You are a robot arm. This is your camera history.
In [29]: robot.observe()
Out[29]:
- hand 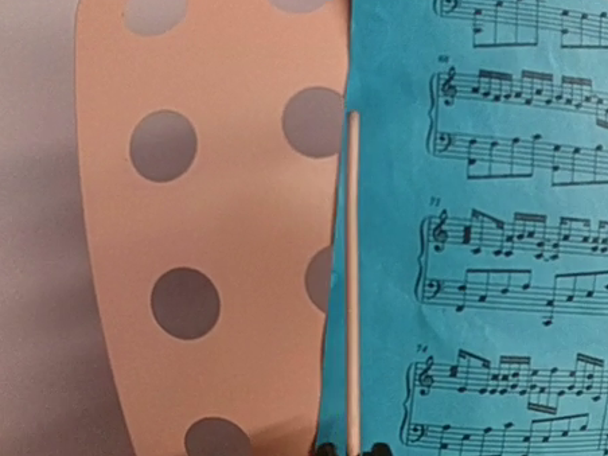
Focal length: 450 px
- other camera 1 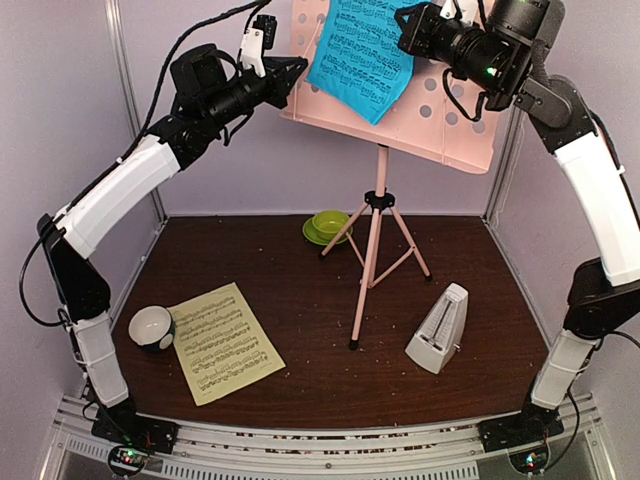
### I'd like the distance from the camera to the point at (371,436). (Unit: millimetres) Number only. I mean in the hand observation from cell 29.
115

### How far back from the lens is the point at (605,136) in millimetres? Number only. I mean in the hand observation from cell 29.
110

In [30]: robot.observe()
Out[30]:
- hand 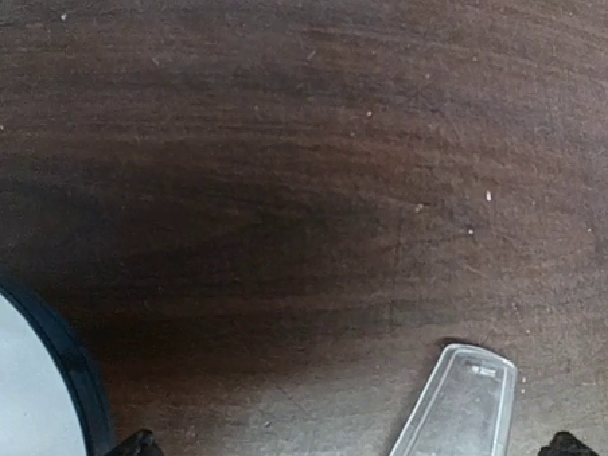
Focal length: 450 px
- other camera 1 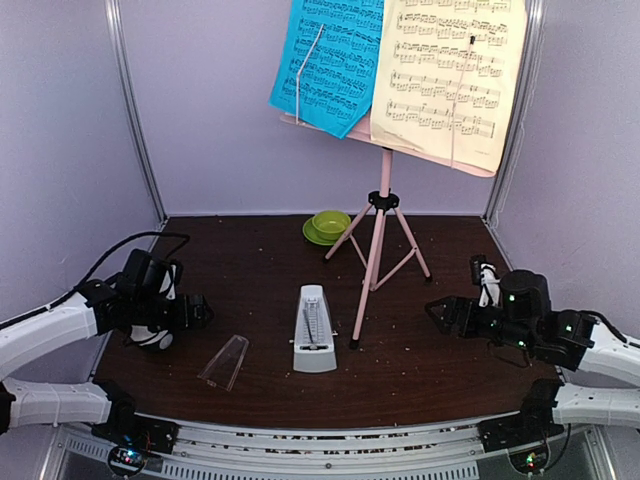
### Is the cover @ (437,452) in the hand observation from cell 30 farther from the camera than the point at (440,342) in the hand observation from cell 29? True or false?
True

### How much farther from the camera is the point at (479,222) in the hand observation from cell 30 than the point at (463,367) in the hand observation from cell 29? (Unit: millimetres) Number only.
84

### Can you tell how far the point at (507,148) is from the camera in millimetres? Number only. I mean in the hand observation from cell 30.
218

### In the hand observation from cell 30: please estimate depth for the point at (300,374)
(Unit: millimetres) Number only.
182

